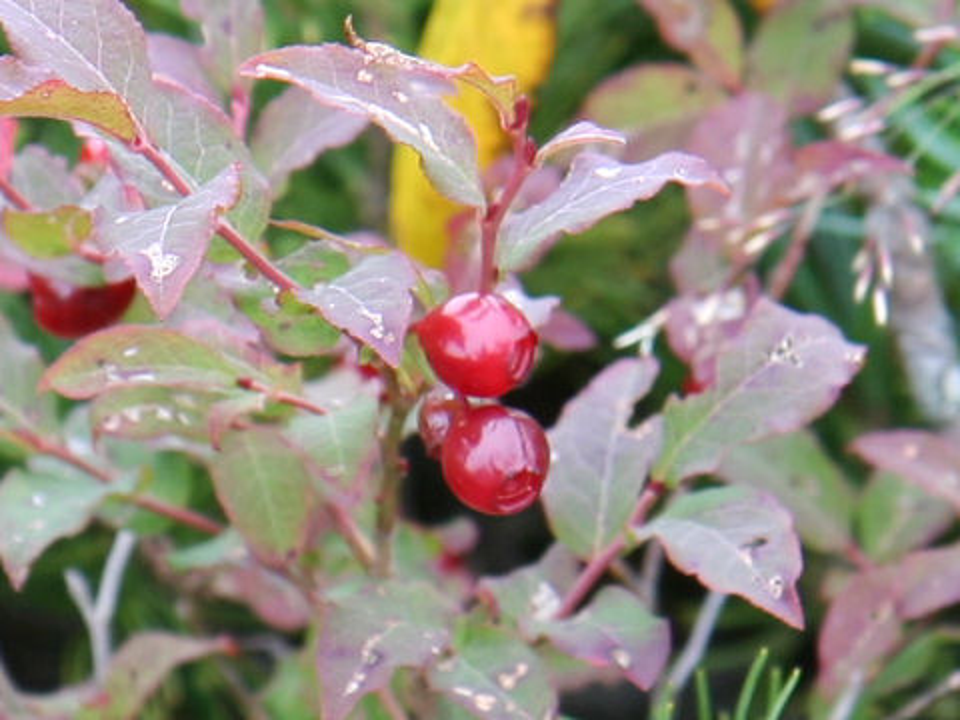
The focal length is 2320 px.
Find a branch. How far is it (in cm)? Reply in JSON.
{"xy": [103, 599], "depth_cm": 22.4}
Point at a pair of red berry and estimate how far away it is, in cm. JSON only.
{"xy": [487, 431], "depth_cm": 16.6}
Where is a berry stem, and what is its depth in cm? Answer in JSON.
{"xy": [109, 479], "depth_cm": 20.5}
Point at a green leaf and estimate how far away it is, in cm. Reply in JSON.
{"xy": [141, 363], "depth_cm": 17.2}
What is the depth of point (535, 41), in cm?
26.3
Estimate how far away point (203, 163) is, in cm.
16.8
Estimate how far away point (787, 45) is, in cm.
25.4
